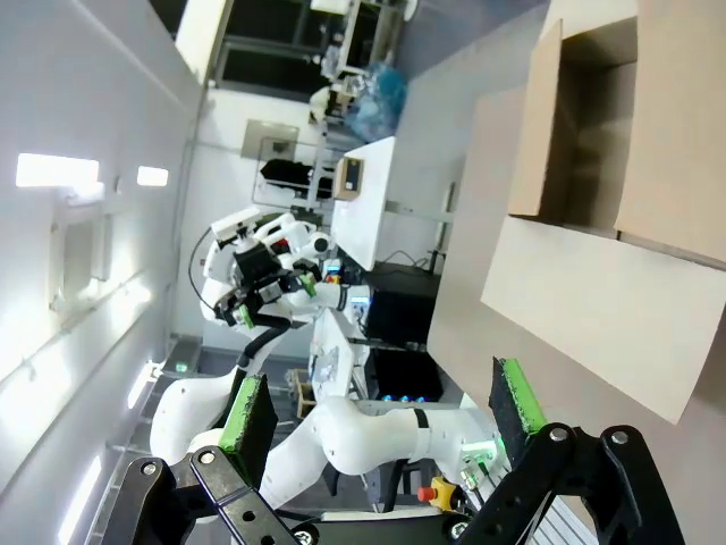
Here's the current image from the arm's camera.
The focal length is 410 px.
[request] From where this photo was taken, how far away is the spot at (566, 468)?
Options: 6.1 inches | 2.1 inches | 3.6 inches | 10.3 inches
[reply] 3.6 inches
[request] Find the distance between the spot at (224, 508) and the spot at (252, 410).
Options: 4.5 inches | 2.7 inches | 1.7 inches
[reply] 1.7 inches
[request] Checking: how far is the spot at (484, 526) from my camera right now?
Options: 2.8 inches | 1.8 inches | 4.4 inches
[reply] 2.8 inches
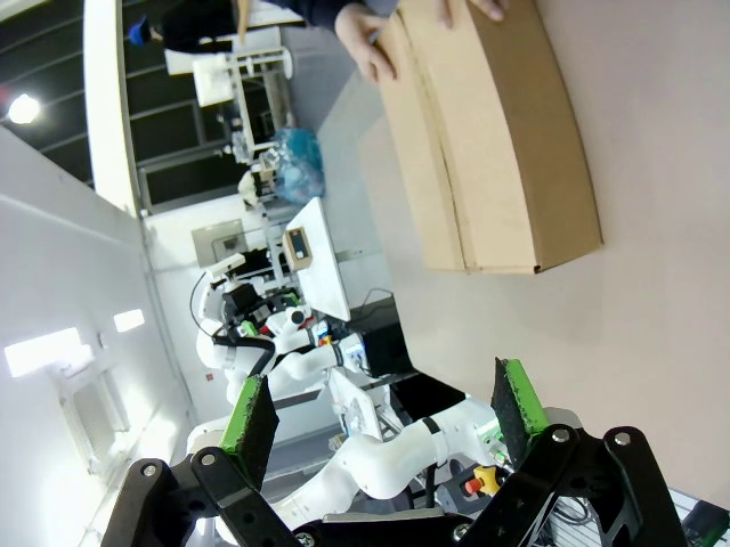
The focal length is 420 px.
[request] From where this photo was taken, how far away is the spot at (574, 437)?
Options: 9.1 inches | 5.8 inches | 3.6 inches
[reply] 3.6 inches
[request] Find the distance between the spot at (250, 465) and the spot at (532, 486).
Options: 3.2 inches | 2.3 inches
[reply] 3.2 inches
[request] Checking: how far is the spot at (621, 466) from my camera right now?
Options: 5.5 inches | 3.1 inches
[reply] 3.1 inches
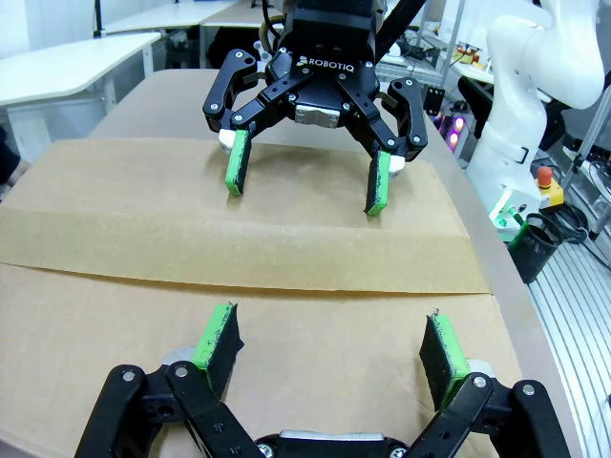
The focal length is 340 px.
[request] From where this photo was taken, how far away is the spot at (132, 305)?
Options: 15.0 inches | 5.7 inches | 3.5 inches | 9.2 inches
[reply] 5.7 inches
[request] Find the distance between the spot at (217, 408) and the spot at (366, 27).
Options: 12.3 inches | 5.4 inches | 8.1 inches | 18.4 inches
[reply] 8.1 inches
[request] Checking: how far is the spot at (374, 407) from my camera right now?
Options: 4.9 inches | 7.2 inches
[reply] 4.9 inches
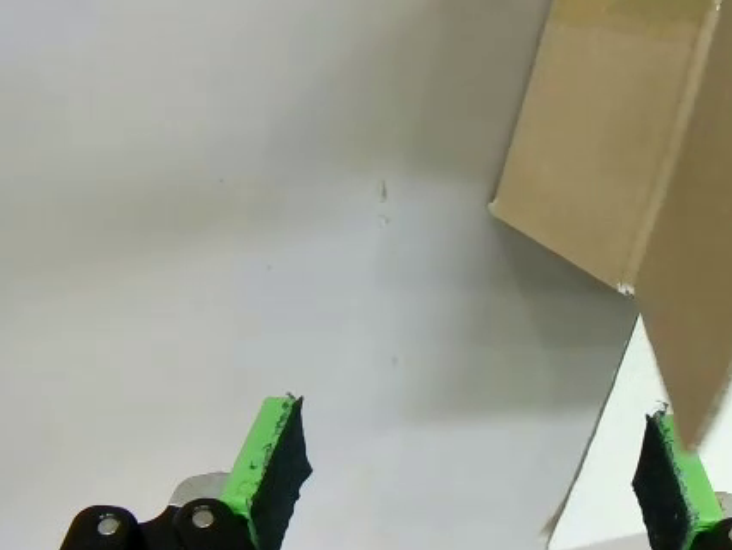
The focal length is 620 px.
[request] From where this photo was taken, how far away is the spot at (153, 399)?
Options: 50.4 inches | 10.6 inches | 23.1 inches
[reply] 10.6 inches
[request] Find the distance between the spot at (315, 267) and the spot at (432, 38).
Options: 6.7 inches | 9.6 inches | 4.7 inches | 3.3 inches
[reply] 4.7 inches
[request] Checking: how far is the spot at (414, 420) from my camera right now?
Options: 23.0 inches | 13.1 inches
[reply] 13.1 inches
